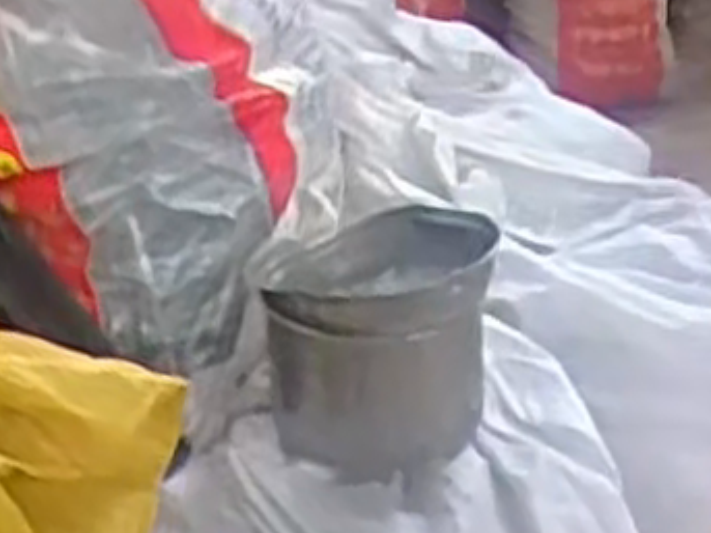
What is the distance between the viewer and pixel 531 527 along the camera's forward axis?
2.869 ft

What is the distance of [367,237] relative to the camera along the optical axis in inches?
37.69

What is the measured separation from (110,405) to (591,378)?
46.9cm

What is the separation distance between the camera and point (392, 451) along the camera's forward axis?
2.998 feet

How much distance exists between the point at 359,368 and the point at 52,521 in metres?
0.203

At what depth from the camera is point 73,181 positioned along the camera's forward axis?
3.181 ft

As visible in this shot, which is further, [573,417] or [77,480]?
[573,417]

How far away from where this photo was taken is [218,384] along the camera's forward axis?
3.294ft

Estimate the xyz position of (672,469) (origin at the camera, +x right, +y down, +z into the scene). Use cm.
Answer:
(24.4, 15.7, 114.7)

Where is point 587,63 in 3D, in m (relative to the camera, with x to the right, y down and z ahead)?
(0.412, -0.360, 2.635)

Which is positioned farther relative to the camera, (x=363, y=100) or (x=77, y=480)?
(x=363, y=100)

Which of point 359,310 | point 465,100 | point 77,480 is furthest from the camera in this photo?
point 465,100

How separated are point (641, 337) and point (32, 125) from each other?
0.481 m

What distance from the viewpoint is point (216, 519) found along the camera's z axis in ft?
2.925

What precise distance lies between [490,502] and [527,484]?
3.6cm

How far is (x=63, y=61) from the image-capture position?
94.0 centimetres

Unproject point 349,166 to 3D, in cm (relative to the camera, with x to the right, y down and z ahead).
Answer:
(-0.5, -7.9, 118.7)

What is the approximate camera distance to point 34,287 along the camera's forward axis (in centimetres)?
94.9

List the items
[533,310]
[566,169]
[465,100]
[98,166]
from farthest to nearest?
[465,100], [566,169], [533,310], [98,166]

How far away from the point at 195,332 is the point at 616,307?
13.21 inches

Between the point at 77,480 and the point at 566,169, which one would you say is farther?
the point at 566,169

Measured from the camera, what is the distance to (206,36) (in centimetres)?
98.1

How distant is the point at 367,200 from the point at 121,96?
270 millimetres
